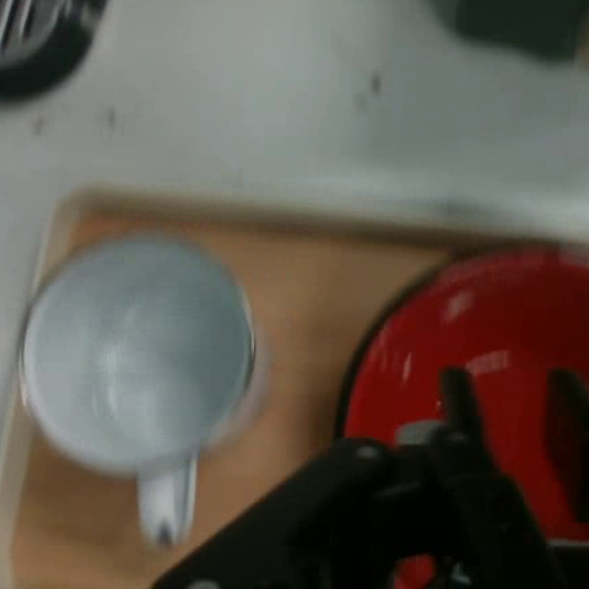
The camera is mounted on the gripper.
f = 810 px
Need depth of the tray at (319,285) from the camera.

Roughly 39.2 cm.

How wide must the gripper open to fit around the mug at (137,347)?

Close to 8.3 cm.

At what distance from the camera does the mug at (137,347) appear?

The camera is 34.2 cm from the mug at (137,347).

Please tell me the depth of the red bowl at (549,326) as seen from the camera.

The red bowl at (549,326) sits about 35.9 cm away.

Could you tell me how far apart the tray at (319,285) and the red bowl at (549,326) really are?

I get 11.0 cm.

